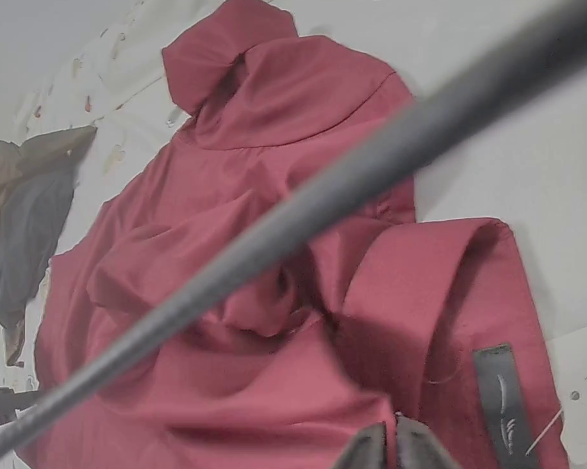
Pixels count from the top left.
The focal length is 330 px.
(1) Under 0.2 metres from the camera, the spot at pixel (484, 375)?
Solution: Yes
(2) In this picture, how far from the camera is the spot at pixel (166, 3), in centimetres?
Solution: Roughly 47.1 centimetres
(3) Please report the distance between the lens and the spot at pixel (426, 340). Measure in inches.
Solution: Roughly 4.2 inches
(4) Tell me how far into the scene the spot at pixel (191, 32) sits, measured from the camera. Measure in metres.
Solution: Roughly 0.258 metres
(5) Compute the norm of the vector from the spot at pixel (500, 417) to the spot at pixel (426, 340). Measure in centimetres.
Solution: Roughly 4.2 centimetres
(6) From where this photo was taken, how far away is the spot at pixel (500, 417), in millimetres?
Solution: Roughly 93 millimetres
